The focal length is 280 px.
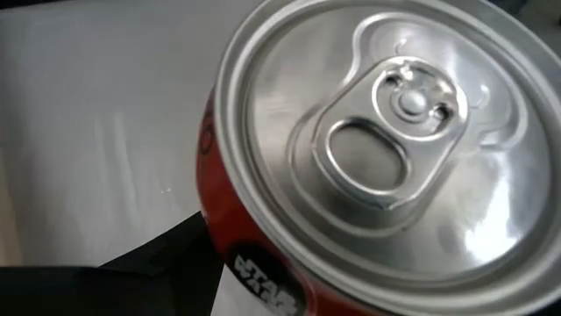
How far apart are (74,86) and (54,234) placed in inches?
5.83

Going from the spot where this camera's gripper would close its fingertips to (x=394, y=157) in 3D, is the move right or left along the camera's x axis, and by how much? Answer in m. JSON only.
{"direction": "right", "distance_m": 0.025}

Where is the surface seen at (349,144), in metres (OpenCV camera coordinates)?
(0.021, -0.005, 0.089)

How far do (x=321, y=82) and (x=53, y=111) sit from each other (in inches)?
10.32

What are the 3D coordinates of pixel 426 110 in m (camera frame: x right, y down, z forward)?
(0.048, -0.017, 0.093)

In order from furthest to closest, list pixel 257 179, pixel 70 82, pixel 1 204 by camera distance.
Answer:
pixel 70 82 > pixel 1 204 > pixel 257 179

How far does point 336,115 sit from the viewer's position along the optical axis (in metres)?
0.09

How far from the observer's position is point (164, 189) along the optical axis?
21.0cm

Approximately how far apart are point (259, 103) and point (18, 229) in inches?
8.16

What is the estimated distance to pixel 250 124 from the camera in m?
0.09

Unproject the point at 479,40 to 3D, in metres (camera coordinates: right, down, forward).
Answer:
(0.077, -0.047, 0.110)

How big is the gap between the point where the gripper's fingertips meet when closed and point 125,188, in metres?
0.16

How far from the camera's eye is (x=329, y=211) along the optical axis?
0.08 meters

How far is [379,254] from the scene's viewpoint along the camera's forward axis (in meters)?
0.08

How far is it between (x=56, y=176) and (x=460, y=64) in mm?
264

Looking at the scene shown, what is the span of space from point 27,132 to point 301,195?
267 mm

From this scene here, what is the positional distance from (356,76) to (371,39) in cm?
1.8

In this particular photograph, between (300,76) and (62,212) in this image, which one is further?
(62,212)

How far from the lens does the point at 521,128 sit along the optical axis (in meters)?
0.10

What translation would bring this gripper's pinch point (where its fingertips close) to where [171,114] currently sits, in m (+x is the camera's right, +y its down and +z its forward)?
(-0.108, -0.060, 0.140)

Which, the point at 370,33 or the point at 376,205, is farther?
the point at 370,33

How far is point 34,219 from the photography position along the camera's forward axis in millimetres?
192

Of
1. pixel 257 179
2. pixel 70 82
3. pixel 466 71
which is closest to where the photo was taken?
pixel 257 179

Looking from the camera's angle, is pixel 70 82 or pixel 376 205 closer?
pixel 376 205

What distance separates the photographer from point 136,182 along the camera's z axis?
0.697 feet

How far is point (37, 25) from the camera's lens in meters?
0.32

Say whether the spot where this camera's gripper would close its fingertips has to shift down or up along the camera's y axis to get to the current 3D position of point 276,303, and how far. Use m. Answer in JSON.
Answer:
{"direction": "down", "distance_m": 0.018}
